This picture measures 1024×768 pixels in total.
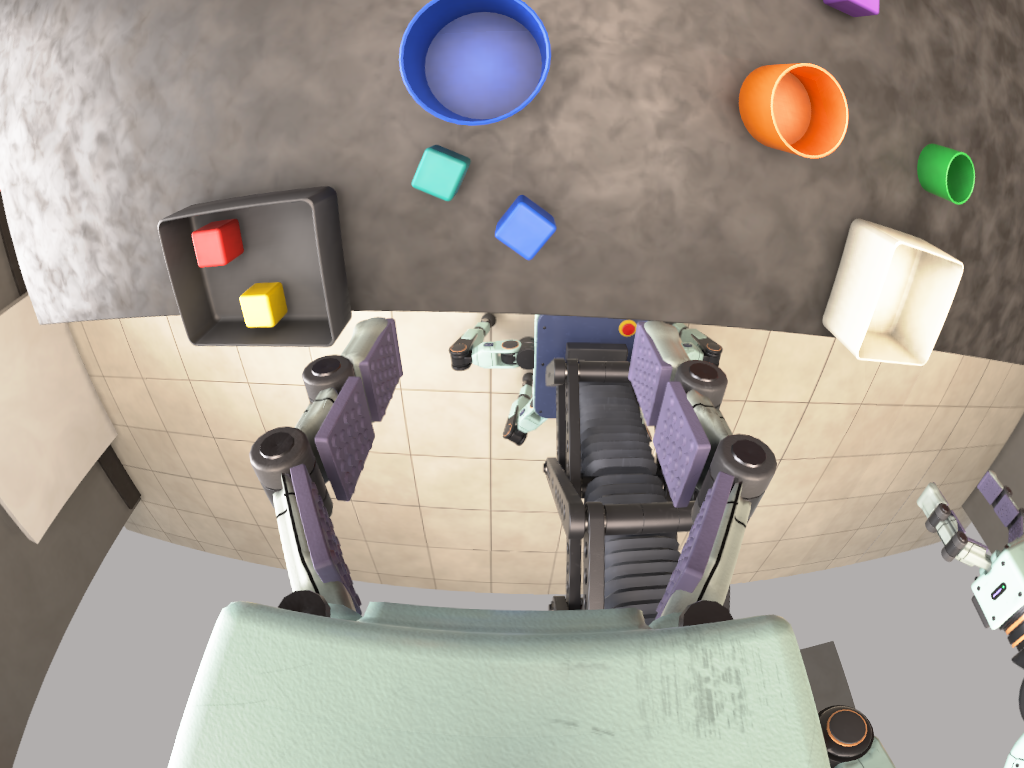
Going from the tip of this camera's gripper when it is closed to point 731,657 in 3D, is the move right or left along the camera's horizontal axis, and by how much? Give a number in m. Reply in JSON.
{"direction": "right", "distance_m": 0.025}

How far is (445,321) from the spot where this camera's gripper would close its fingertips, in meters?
1.33

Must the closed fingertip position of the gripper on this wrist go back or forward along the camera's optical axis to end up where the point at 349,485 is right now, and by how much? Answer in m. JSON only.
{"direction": "back", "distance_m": 0.032}

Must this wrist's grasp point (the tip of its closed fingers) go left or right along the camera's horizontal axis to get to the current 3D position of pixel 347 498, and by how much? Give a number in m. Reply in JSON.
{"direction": "left", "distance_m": 0.043}

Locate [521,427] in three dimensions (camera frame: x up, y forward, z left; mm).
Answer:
(-131, 1352, -29)

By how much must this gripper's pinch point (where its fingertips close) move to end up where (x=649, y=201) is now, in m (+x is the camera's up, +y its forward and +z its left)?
(0.155, 0.222, -0.120)

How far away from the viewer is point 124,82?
0.27 metres

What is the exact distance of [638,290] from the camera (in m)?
0.41

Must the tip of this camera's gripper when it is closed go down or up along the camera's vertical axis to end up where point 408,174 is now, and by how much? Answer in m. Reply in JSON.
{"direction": "up", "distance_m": 0.175}

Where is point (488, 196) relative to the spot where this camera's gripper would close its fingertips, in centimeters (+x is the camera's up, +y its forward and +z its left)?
(15.6, 22.5, 2.1)

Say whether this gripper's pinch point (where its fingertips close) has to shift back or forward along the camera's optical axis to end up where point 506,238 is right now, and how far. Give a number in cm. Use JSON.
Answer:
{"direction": "forward", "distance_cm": 20.9}

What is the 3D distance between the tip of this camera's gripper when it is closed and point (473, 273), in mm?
286

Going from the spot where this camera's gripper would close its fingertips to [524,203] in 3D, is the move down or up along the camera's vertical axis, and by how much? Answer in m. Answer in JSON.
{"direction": "up", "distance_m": 0.136}

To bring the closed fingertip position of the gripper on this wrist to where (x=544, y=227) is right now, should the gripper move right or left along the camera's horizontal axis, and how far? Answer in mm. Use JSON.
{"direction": "right", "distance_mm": 25}

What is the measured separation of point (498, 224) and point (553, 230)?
0.05m

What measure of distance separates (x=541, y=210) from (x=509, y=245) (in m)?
0.04

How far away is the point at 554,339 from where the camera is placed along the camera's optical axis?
1135 millimetres

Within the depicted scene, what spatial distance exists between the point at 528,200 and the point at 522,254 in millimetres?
47

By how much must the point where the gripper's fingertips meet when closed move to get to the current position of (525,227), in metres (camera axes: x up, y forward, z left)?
(0.119, 0.204, -0.010)

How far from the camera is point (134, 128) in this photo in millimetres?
299
